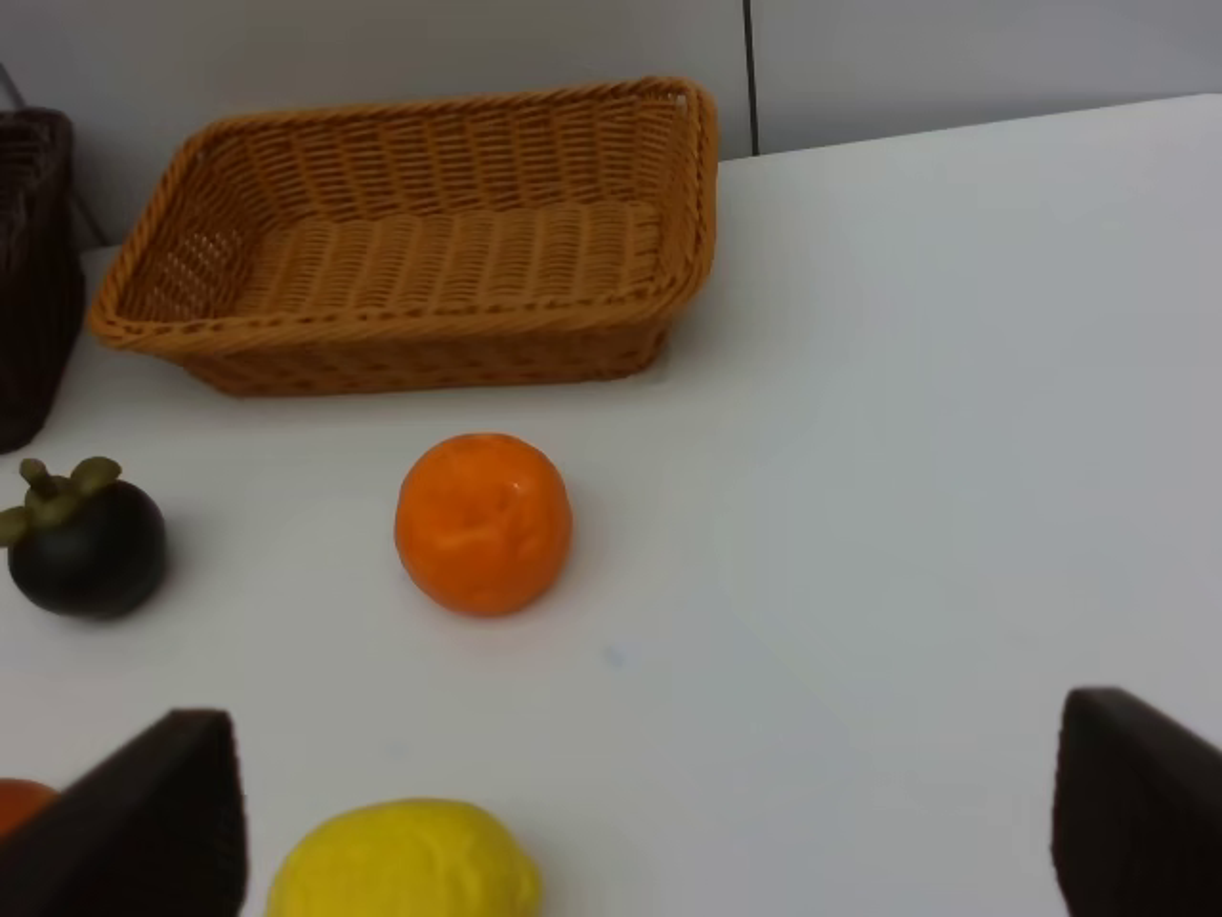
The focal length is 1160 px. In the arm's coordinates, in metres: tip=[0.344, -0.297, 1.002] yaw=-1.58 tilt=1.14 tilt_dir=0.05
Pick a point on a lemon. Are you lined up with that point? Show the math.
Lemon: at (401, 860)
Going straight down, the gripper lands: below the image
Offset right in the image ≈ -0.086 m
Offset up in the image ≈ 0.088 m
Image right, in the arm's axes = (cos(yaw), sin(yaw)) = (cos(-1.58), sin(-1.58)) = (-0.009, -1.000)
Image up, in the arm's axes = (-sin(yaw), cos(yaw)) = (1.000, -0.009)
Move = offset right * image right + offset up * image up = -0.086 * (-0.009, -1.000) + 0.088 * (1.000, -0.009) = (0.089, 0.085) m
Goal = tip + move = (0.344, -0.297) + (0.089, 0.085) = (0.433, -0.212) m
Distance to move = sqrt(0.089^2 + 0.085^2) = 0.123 m
Lined up (within 0.02 m)? 0.123 >= 0.02, so no
